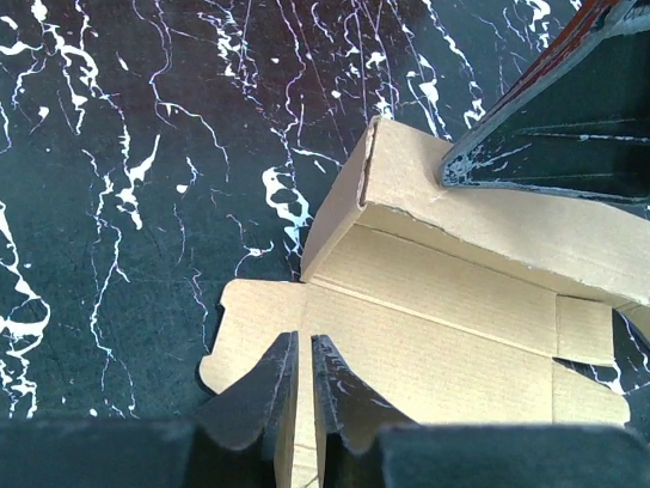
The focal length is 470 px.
<question>how far till the fingertips are even with the cardboard at (449, 296)
Give it in centimeters. Number only.</question>
<answer>10.7</answer>
<question>How much left-right adjustment before the fingers are lined up with the cardboard at (449, 296)? Give it in centimeters. Number only. Count right as positive.</question>
<answer>9.1</answer>
